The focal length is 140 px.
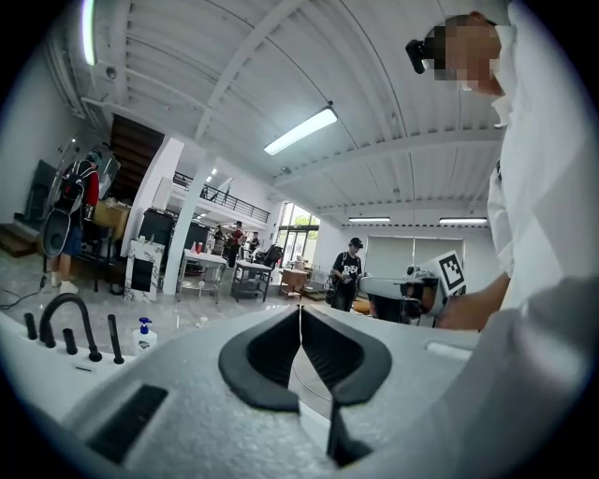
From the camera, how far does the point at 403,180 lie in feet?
7.41

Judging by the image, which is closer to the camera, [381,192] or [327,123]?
[327,123]

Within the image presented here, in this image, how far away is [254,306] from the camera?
2.59 metres

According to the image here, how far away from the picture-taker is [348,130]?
1639 millimetres

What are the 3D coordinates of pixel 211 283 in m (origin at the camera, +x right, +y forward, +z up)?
(-1.757, 2.476, -0.949)

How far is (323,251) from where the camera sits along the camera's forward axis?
5434 millimetres

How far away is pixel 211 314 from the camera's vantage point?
70.30 inches

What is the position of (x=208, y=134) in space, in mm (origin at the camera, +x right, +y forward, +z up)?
(-1737, 2054, 1912)

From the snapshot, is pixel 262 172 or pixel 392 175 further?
pixel 262 172

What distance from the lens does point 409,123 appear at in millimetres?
1203

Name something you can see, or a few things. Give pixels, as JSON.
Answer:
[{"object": "pump bottle", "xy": [141, 335]}]

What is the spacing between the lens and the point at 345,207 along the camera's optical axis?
405.1cm

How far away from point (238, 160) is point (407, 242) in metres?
5.37

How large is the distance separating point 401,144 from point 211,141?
10.424 ft

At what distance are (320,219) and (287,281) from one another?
7.547 ft

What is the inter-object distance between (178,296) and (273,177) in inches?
126.64

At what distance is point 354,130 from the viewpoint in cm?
161.7

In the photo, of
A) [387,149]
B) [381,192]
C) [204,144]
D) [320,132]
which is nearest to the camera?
[387,149]
